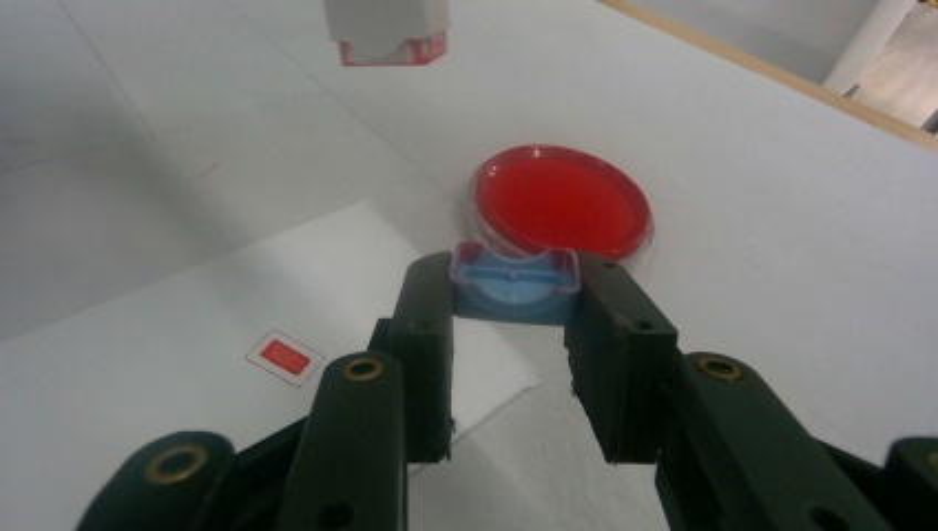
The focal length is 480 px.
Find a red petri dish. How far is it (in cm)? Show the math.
Pixel: (556, 200)
Edge pixels: (474, 196), (648, 207)
Apparent span = √((648 - 474)² + (207 - 196)²) = 174 px
True span ≈ 7.5 cm
Depth = focal length · true span / apparent span = 480 · 7.5 / 174 = 20.7 cm
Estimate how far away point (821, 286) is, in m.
0.207
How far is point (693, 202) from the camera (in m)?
0.239
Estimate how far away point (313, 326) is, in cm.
16.2
